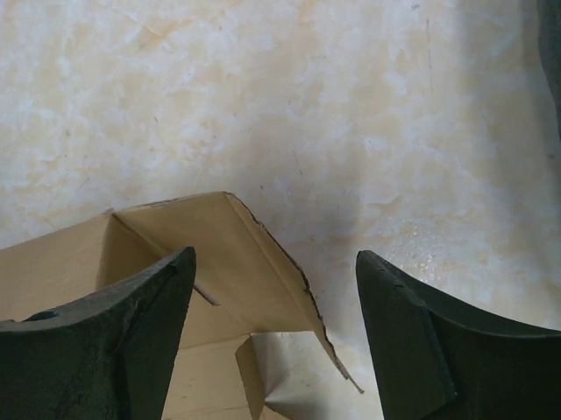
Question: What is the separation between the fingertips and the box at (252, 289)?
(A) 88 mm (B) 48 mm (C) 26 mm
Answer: A

